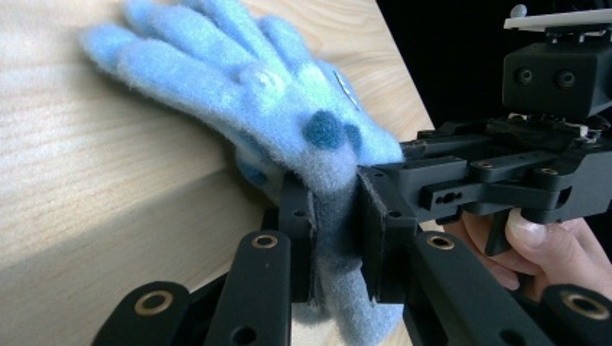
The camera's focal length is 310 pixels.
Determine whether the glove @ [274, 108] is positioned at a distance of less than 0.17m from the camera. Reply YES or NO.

YES

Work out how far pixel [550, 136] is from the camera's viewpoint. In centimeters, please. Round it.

15

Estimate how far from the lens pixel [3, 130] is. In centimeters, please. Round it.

7

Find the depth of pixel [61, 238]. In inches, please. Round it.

3

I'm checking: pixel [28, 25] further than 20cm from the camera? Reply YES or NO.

NO

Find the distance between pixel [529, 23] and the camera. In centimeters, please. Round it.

17

